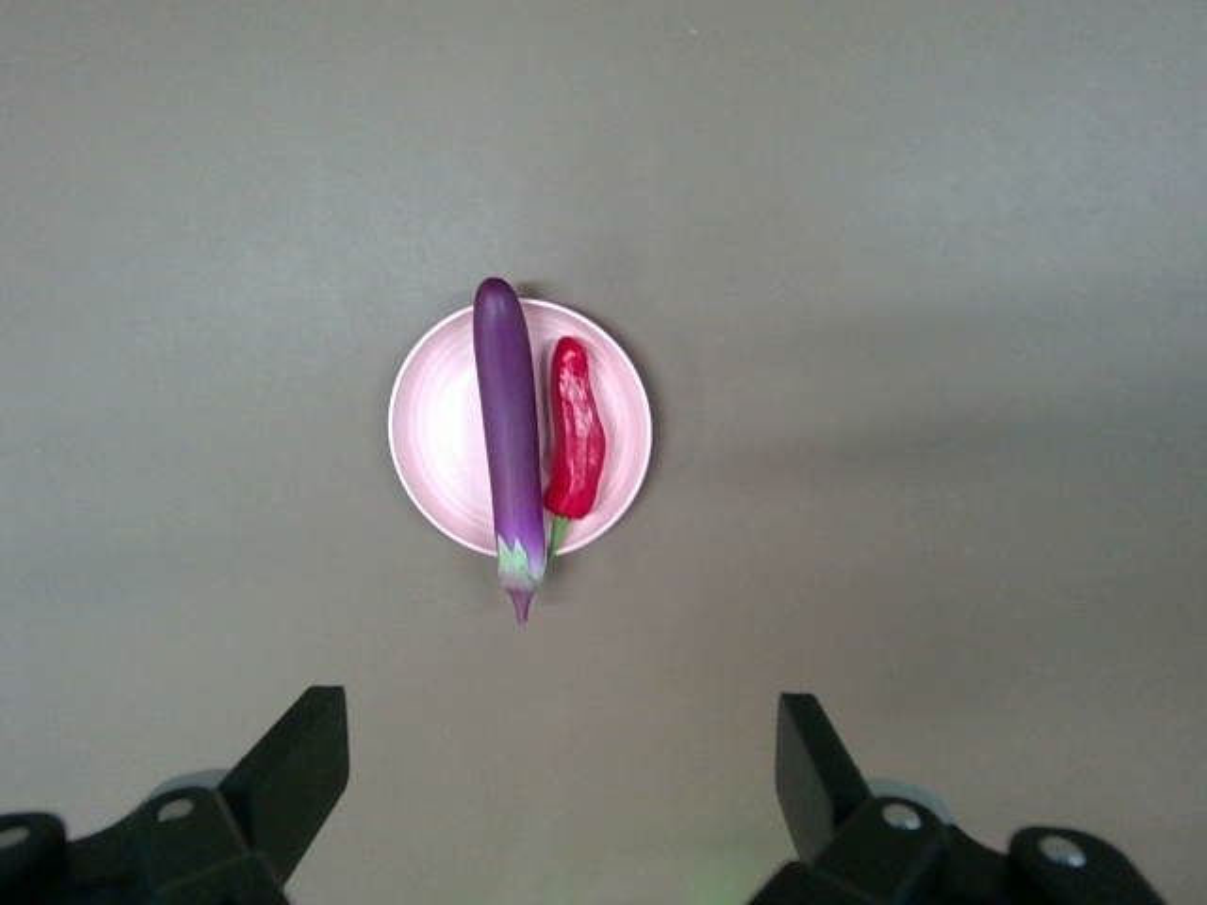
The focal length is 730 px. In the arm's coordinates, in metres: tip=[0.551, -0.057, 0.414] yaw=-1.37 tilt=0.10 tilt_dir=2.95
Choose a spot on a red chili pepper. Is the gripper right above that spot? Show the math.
Red chili pepper: at (579, 444)
Going straight down, the gripper lands at: (616, 446)
Error right in the picture ≈ -0.025 m
Error up in the picture ≈ 0.008 m
Picture right, in the arm's axes = (cos(yaw), sin(yaw)) = (cos(-1.37), sin(-1.37)) = (0.199, -0.980)
Picture up, in the arm's axes = (-sin(yaw), cos(yaw)) = (0.980, 0.199)
Move = error right * picture right + error up * picture up = -0.025 * (0.199, -0.980) + 0.008 * (0.980, 0.199) = (0.003, 0.026) m
Goal = tip + move = (0.551, -0.057) + (0.003, 0.026) = (0.554, -0.031) m
Length of the move = sqrt(0.003^2 + 0.026^2) = 0.026 m
Lined up (within 0.02 m)? 0.026 >= 0.02, so no
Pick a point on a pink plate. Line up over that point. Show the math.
Pink plate: at (438, 444)
Going straight down, the gripper lands at: (616, 446)
Error right in the picture ≈ -0.138 m
Error up in the picture ≈ 0.004 m
Picture right, in the arm's axes = (cos(yaw), sin(yaw)) = (cos(-1.37), sin(-1.37)) = (0.199, -0.980)
Picture up, in the arm's axes = (-sin(yaw), cos(yaw)) = (0.980, 0.199)
Move = error right * picture right + error up * picture up = -0.138 * (0.199, -0.980) + 0.004 * (0.980, 0.199) = (-0.024, 0.136) m
Goal = tip + move = (0.551, -0.057) + (-0.024, 0.136) = (0.527, 0.079) m
Length of the move = sqrt((-0.024)^2 + 0.136^2) = 0.138 m
Lined up before moving (within 0.02 m)? 0.138 >= 0.02, so no
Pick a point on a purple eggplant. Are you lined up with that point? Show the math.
Purple eggplant: at (500, 330)
Going straight down, the gripper lands at: (616, 446)
Error right in the picture ≈ -0.076 m
Error up in the picture ≈ 0.089 m
Picture right, in the arm's axes = (cos(yaw), sin(yaw)) = (cos(-1.37), sin(-1.37)) = (0.199, -0.980)
Picture up, in the arm's axes = (-sin(yaw), cos(yaw)) = (0.980, 0.199)
Move = error right * picture right + error up * picture up = -0.076 * (0.199, -0.980) + 0.089 * (0.980, 0.199) = (0.072, 0.092) m
Goal = tip + move = (0.551, -0.057) + (0.072, 0.092) = (0.623, 0.035) m
Length of the move = sqrt(0.072^2 + 0.092^2) = 0.117 m
Lined up (within 0.02 m)? 0.117 >= 0.02, so no
